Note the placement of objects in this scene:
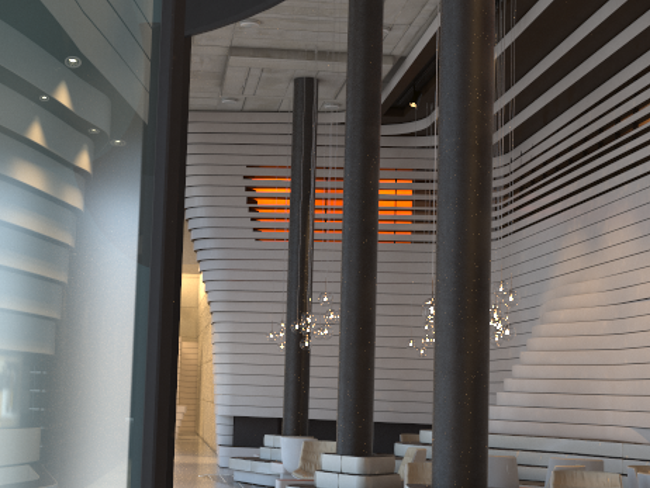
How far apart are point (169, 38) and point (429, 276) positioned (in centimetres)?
1942

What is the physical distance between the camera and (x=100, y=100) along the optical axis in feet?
5.52

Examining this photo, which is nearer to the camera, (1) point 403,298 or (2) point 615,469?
(2) point 615,469

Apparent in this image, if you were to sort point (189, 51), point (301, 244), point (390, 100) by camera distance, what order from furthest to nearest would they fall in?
1. point (390, 100)
2. point (301, 244)
3. point (189, 51)

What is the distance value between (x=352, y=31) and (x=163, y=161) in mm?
11664

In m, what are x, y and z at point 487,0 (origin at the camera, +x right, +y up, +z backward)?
(1.11, 1.68, -8.71)

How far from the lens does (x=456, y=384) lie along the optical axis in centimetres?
835

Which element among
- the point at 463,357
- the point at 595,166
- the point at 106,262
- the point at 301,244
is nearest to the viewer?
the point at 106,262

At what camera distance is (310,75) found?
18.4 metres

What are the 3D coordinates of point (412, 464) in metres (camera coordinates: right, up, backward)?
(0.75, -1.90, -10.74)

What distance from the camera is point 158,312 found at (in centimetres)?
171

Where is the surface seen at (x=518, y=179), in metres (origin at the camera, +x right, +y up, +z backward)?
(3.08, 1.03, -20.19)

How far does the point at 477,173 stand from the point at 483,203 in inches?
8.0

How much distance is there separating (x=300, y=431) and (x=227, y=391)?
3.75m

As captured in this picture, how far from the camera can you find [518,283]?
1919cm

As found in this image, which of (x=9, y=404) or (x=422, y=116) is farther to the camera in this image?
(x=422, y=116)

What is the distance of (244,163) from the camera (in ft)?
70.3

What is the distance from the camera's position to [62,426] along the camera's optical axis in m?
1.60

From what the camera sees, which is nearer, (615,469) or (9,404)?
(9,404)

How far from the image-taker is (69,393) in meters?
1.61

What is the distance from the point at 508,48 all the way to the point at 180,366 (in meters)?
22.1

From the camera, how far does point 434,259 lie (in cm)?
2108

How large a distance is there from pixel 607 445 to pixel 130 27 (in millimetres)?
13290
